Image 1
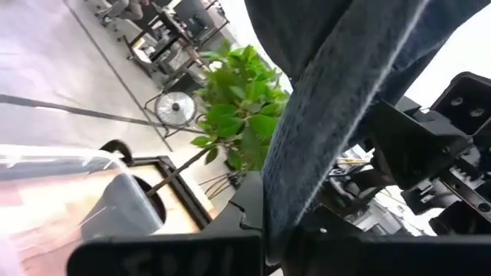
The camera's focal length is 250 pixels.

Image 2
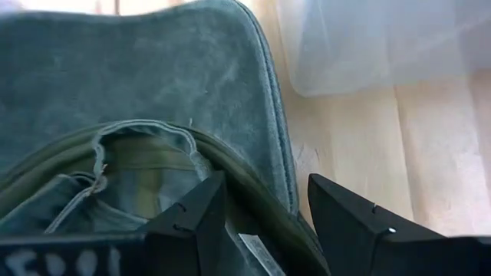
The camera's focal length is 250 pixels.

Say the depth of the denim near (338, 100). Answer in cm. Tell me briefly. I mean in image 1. 6.3 cm from the camera.
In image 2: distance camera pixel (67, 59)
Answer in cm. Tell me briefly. 14.5 cm or so.
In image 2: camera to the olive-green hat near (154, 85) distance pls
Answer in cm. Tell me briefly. Close to 14.7 cm.
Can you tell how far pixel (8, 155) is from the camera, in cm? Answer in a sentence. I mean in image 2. That's 12.5 cm.
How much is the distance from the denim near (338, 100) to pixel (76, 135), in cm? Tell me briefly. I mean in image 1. About 220.2 cm apart.
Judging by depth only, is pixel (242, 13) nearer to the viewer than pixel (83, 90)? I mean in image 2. yes
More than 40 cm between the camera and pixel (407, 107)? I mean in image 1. no
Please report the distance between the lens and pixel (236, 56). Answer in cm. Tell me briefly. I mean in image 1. About 36.0 cm.
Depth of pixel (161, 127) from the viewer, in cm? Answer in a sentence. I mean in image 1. That's 315.2 cm.
